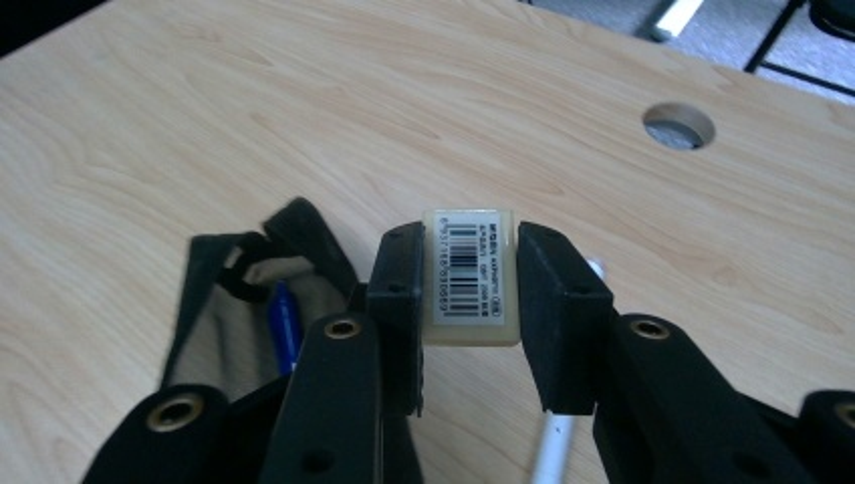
### Taking the blue pen at (x=285, y=325) as the fixed target, in which direction, right or left, must the white pen at (x=553, y=448) travel within the frame? Format: JSON
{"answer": "left"}

### Up or down in the image: which way must the blue pen at (x=285, y=325) move to reach the white pen at (x=553, y=448)? Format: JSON
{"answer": "down"}

### to bring the white pen at (x=553, y=448) to the barcode label, closer to camera or farther from camera? Format: JSON
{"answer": "closer"}

### Estimate the width of the barcode label: is it below 4 centimeters? Format: JSON
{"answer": true}

### Horizontally in the photo, is the path from the blue pen at (x=285, y=325) to the barcode label to the right or to the left? Format: JSON
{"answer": "right"}

### To reach where the blue pen at (x=285, y=325) sits, must the barcode label move closer to the camera or farther from the camera? Format: JSON
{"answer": "farther"}

### If the robot picked up the barcode label, which way would it have to carry it in the image to reach the white pen at (x=553, y=448), down or up? Format: JSON
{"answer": "down"}

